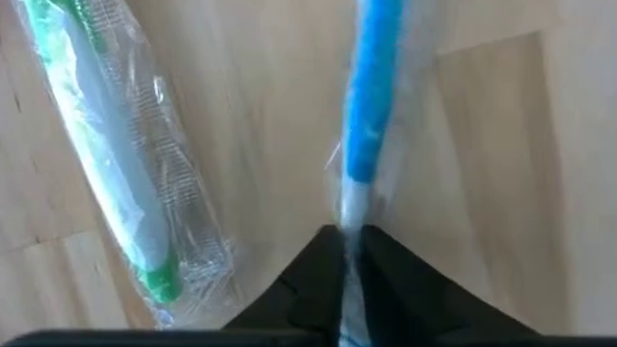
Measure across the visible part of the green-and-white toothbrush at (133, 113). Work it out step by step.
Actual size ≈ 2.3 cm
Endpoints: (71, 141), (170, 98)
Size in pixels = sqrt((170 - 71)^2 + (141 - 98)^2) = 108 px
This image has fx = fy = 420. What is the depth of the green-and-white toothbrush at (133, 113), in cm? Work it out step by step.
Distance from the camera = focal length * actual size / size in pixels = 420 * 2.3 / 108 = 8.9 cm
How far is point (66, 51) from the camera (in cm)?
8.8
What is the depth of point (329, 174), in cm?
9.8
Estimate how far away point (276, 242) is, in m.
0.10
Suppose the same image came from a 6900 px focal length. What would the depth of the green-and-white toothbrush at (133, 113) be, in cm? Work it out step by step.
Distance from the camera = focal length * actual size / size in pixels = 6900 * 2.3 / 108 = 146.9 cm
